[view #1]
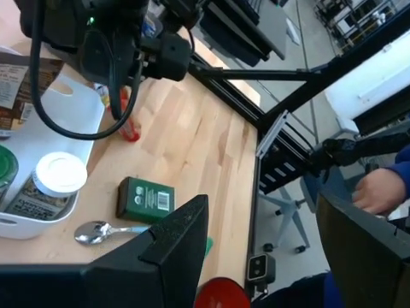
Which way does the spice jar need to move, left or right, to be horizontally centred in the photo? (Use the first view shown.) Right
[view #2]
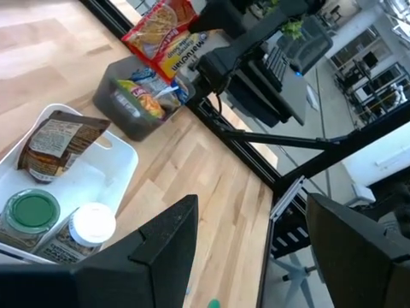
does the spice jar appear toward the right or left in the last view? Left
